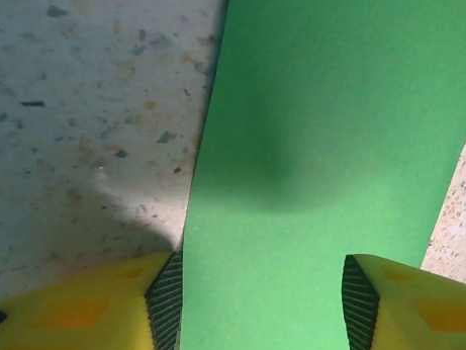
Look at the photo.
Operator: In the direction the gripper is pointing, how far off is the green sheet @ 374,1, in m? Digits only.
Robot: 0.027
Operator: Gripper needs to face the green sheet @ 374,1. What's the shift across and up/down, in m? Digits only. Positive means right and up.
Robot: (0.026, 0.058)
